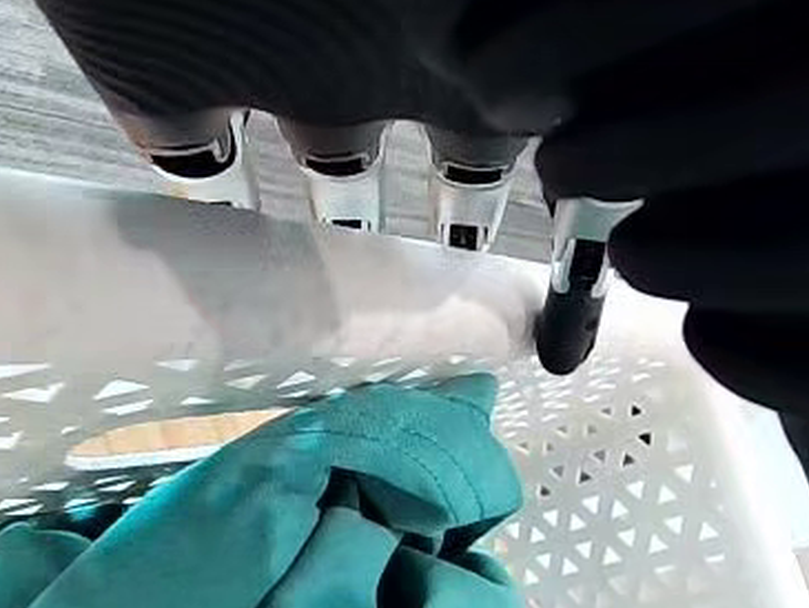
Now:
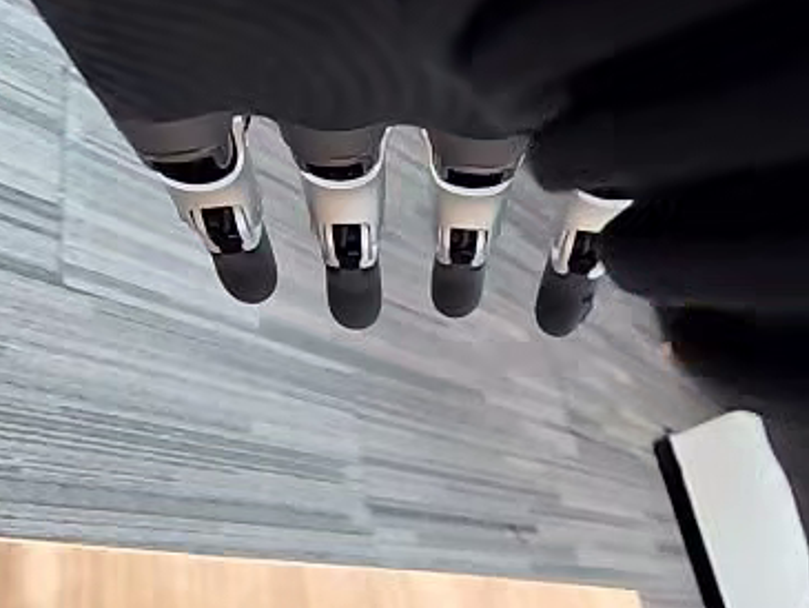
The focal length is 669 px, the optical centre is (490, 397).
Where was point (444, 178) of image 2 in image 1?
on the gripper
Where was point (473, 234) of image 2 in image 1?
on the gripper
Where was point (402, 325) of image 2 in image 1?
hidden
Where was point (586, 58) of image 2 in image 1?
on the gripper
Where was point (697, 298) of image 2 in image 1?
on the gripper
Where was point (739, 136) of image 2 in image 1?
on the gripper
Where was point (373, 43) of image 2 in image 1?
on the gripper
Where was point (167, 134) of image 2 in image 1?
on the gripper
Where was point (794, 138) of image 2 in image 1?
on the gripper
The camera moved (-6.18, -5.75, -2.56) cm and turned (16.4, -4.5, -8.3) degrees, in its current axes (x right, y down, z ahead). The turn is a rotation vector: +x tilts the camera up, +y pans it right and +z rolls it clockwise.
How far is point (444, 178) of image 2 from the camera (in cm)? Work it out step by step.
In image 1: it moves with the camera, so can't triangulate
Estimated depth ≈ 14.5 cm
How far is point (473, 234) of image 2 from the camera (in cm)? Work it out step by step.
In image 1: it moves with the camera, so can't triangulate
Estimated depth ≈ 16.3 cm
